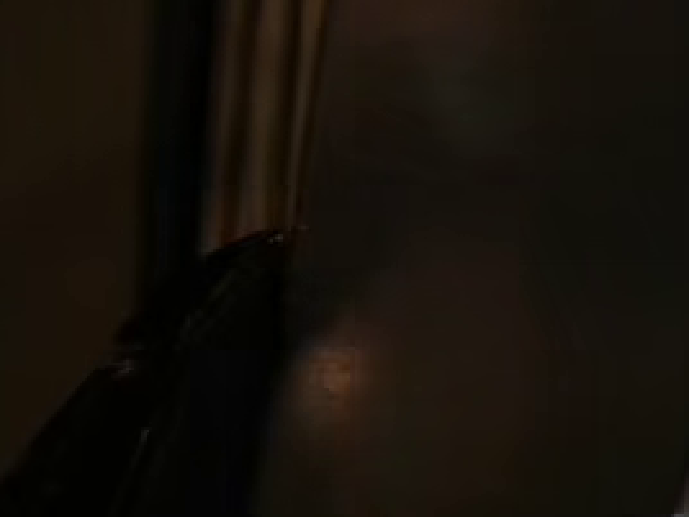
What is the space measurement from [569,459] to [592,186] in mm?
32

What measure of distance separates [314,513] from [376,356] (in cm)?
2.2

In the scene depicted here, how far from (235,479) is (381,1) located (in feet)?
0.150

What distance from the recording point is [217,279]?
98 mm

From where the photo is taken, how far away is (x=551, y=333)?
0.325 feet

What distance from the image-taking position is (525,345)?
3.96 inches

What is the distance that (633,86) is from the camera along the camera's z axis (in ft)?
0.276

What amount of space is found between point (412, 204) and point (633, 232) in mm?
20

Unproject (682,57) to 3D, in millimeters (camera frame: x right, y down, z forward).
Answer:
(27, -16, 82)

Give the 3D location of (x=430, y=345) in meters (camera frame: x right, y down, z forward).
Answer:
(0.008, 0.008, 0.104)

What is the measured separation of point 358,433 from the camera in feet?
0.365

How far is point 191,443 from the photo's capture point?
3.41 inches

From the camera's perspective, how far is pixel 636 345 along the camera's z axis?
0.322 ft

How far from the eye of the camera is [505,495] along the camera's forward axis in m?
0.112

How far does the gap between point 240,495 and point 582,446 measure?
0.033 meters

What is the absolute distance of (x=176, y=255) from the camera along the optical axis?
12.5 centimetres

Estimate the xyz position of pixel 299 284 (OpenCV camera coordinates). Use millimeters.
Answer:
(-4, 2, 103)
